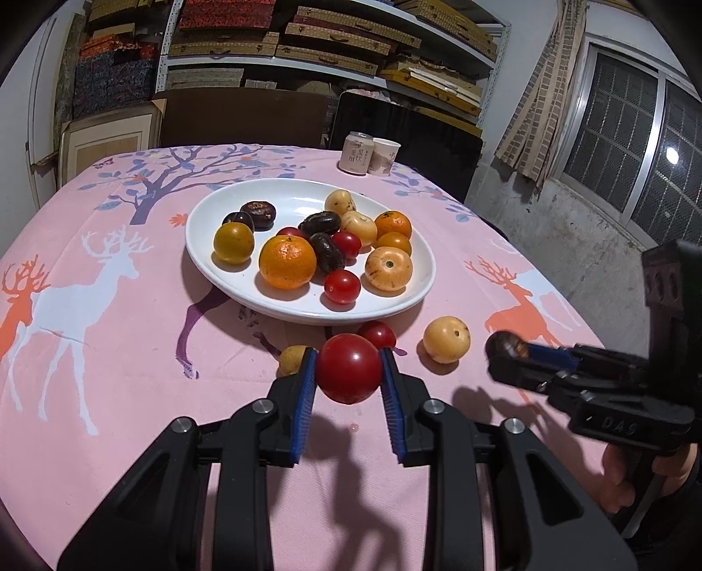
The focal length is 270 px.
[request] What's the camera depth reading for the red tomato at [349, 368]?
[reply] 10.4 cm
[request] Compared to point [297, 501], how much farther from the lens is the counter at [132, 352]?
[reply] 3.3 cm
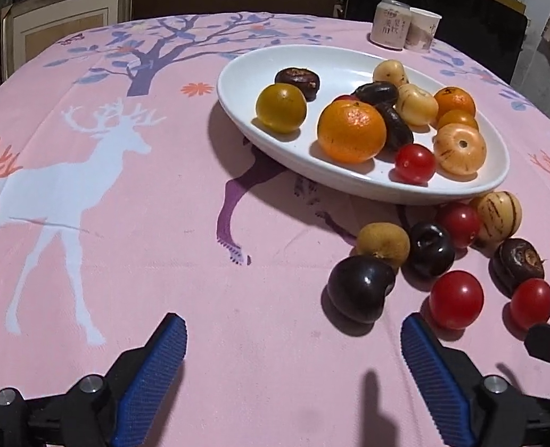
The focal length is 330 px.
[request] What's the camera depth reading for the pink deer-print cloth at [84, 256]?
[reply] 16.0 cm
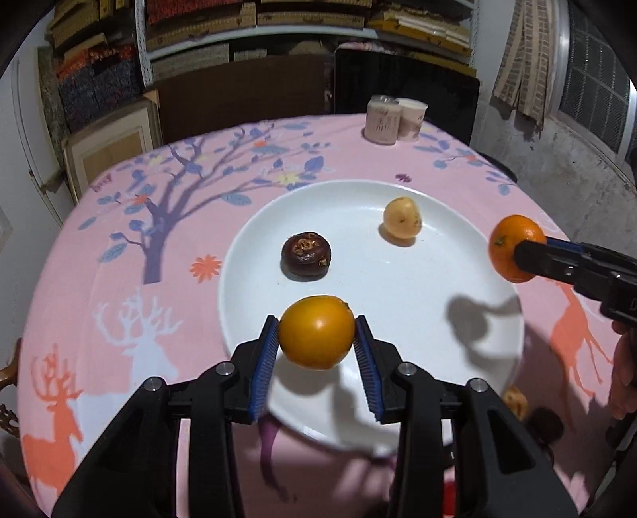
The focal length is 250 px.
[request] What's the camera depth reading for the round white ceramic plate at [438, 358]?
[reply] 16.3 cm
